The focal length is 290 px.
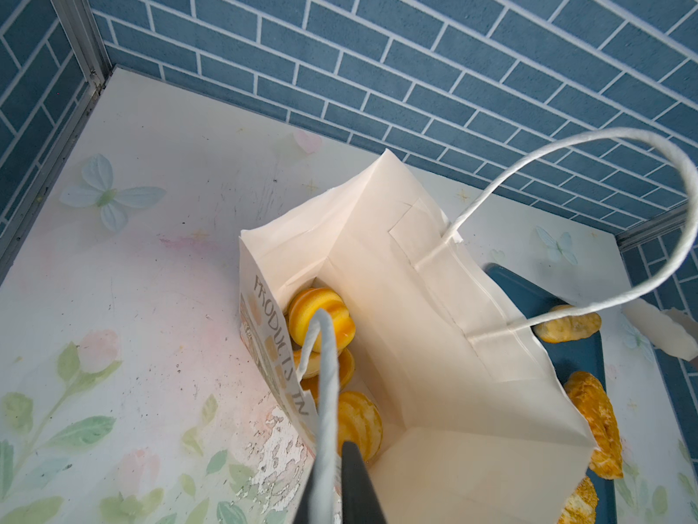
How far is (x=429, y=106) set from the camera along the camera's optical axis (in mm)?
543

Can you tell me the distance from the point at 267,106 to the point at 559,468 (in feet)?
2.001

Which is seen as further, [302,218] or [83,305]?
[83,305]

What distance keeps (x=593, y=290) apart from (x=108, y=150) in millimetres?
937

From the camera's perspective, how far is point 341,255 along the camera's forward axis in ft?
0.903

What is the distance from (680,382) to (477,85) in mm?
735

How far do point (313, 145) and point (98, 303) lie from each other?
40.0 cm

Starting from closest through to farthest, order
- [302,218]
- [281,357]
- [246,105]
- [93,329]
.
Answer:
[281,357], [302,218], [93,329], [246,105]

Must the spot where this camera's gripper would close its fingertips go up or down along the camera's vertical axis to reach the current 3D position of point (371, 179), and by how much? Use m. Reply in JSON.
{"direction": "up", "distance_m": 0.108}

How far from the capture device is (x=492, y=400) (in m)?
0.208

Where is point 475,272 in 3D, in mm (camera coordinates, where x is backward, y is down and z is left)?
(-182, 7, -76)

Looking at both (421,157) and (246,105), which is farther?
(421,157)

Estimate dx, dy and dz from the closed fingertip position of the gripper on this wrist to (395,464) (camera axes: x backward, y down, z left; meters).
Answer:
(-0.192, 0.131, -0.051)

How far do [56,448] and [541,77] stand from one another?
770 mm

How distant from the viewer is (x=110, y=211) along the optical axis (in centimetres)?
38.4

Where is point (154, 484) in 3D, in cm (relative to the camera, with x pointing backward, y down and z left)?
(-28.2, 21.7, 20.4)

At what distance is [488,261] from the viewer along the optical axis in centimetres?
58.4

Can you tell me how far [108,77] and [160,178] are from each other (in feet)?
0.698

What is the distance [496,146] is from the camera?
0.605m

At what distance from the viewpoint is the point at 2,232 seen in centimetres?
37.2

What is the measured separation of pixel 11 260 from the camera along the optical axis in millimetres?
333

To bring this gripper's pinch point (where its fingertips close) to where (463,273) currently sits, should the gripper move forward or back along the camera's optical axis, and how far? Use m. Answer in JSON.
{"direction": "forward", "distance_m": 0.096}

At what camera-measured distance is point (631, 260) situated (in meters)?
0.799

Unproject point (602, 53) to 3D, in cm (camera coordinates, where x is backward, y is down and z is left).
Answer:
(-46.0, -27.6, -36.0)

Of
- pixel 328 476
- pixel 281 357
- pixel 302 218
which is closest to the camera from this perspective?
pixel 328 476

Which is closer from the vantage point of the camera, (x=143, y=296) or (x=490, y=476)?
(x=490, y=476)

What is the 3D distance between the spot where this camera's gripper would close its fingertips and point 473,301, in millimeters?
134
